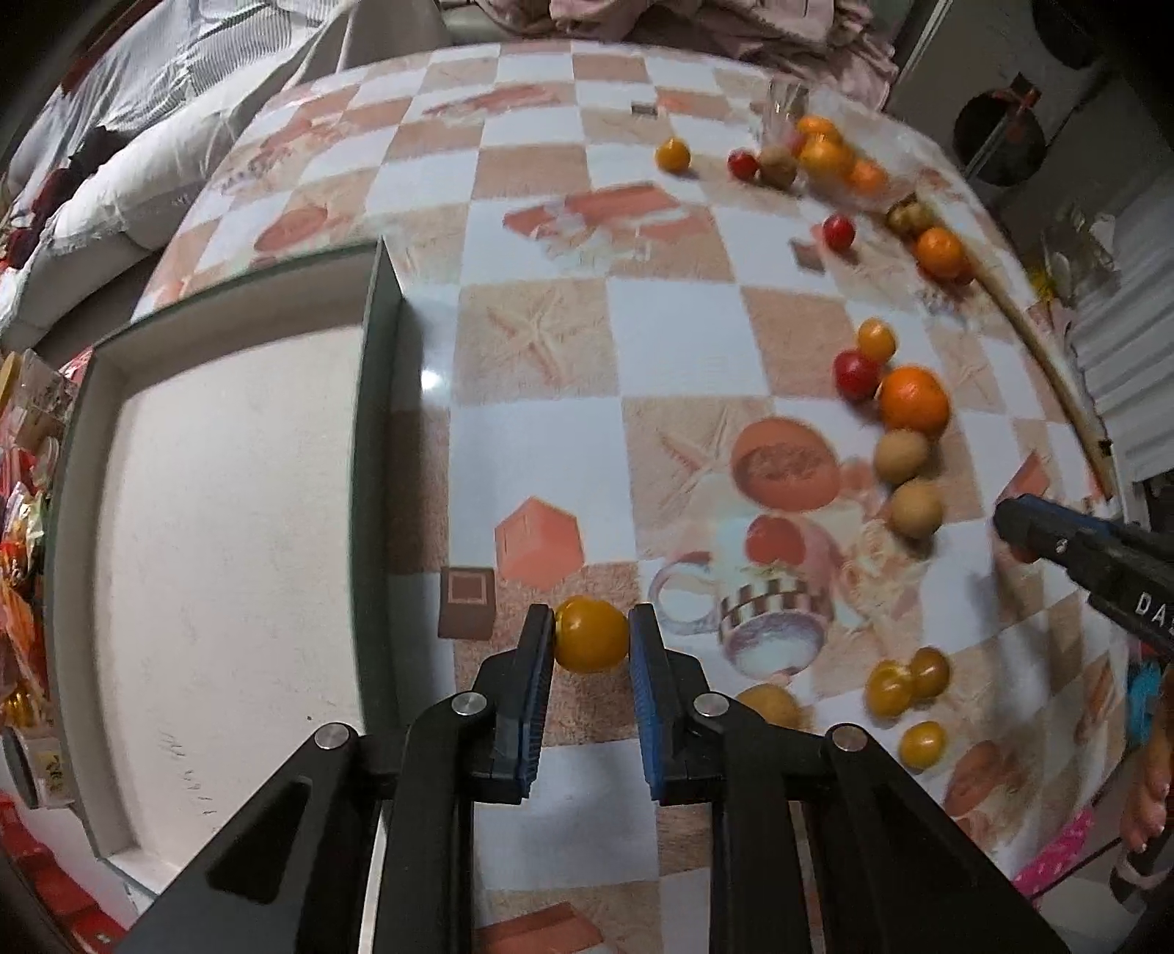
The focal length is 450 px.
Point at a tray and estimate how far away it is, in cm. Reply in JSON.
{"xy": [218, 564], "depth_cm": 13.8}
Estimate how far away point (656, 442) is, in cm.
17.0
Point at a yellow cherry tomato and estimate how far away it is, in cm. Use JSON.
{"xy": [588, 627], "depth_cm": 11.6}
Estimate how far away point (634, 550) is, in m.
0.16
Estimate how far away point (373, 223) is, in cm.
19.2
